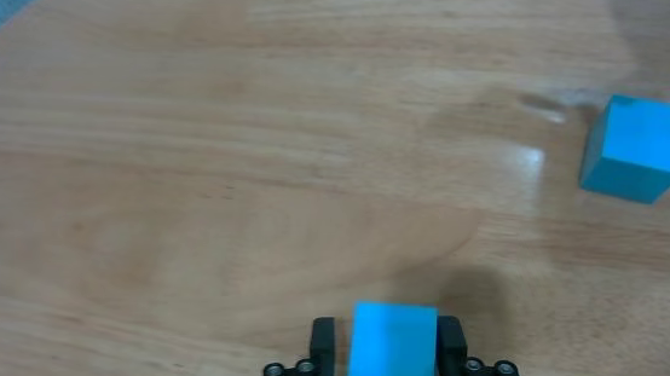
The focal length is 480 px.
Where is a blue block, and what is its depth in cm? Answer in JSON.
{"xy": [636, 151], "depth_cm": 18.1}
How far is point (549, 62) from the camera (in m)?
0.24
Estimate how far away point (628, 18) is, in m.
0.24
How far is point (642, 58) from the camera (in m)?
0.23
